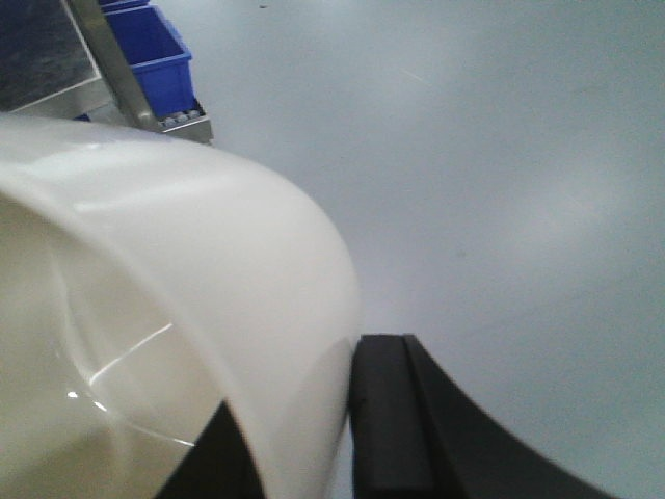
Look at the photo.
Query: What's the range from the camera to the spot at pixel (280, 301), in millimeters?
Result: ~112mm
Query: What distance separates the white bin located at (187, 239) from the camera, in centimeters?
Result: ~10.2cm
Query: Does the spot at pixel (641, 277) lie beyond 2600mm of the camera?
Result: no
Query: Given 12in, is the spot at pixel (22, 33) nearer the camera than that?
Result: no
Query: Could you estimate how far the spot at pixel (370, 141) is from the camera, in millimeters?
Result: ~1600mm
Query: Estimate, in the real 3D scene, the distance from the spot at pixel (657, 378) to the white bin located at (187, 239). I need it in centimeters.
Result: ~115.5cm
